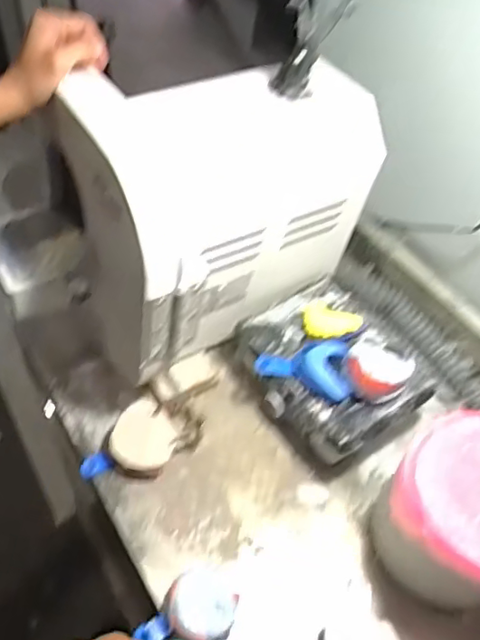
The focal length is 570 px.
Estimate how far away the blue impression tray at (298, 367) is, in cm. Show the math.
Edges: (254, 371), (341, 372)
Actual size ≈ 10.4 cm
Apparent size = √((341 − 254)² + (372 − 371)²) = 87 px
Depth = focal length × actual size / apparent size = 570 × 10.4 / 87 = 68.1 cm
